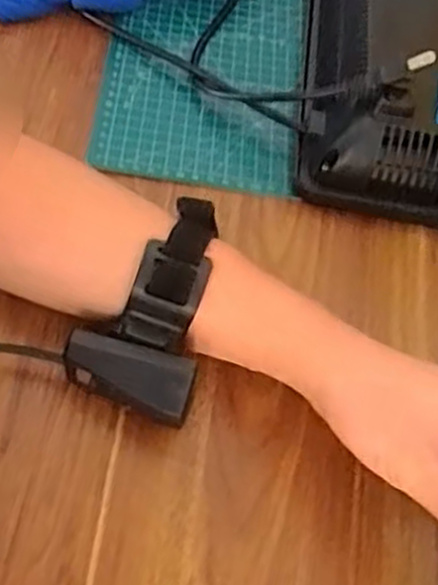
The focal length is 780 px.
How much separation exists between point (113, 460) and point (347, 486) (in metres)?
0.123

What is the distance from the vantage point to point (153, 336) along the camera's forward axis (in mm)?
415

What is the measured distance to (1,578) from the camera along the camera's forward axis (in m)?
0.377

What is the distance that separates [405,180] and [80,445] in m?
0.272

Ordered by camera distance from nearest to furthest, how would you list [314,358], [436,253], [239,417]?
[314,358] < [239,417] < [436,253]

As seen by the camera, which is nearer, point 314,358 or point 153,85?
point 314,358

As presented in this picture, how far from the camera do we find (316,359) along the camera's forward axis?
396 mm

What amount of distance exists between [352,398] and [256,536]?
87 mm

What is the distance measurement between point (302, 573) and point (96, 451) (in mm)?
118

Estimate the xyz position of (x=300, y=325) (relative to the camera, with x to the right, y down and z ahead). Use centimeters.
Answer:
(3.9, 1.6, 39.9)

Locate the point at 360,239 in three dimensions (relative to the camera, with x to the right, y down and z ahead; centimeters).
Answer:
(8.7, -3.4, 50.9)

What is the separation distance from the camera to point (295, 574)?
0.406 metres

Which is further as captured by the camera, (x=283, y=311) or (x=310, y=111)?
(x=310, y=111)

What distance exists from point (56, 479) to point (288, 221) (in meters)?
0.218

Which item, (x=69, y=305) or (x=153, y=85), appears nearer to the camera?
(x=69, y=305)

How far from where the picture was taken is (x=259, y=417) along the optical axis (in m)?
0.439

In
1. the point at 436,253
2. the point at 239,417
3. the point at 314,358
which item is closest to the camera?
the point at 314,358

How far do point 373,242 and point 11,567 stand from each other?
0.287 meters

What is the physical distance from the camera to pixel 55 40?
1.873 ft

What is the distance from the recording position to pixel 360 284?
50.2 centimetres

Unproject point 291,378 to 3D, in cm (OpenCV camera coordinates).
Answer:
(3.5, 4.2, 40.4)

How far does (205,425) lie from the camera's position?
0.432 meters

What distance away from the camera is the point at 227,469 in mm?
425
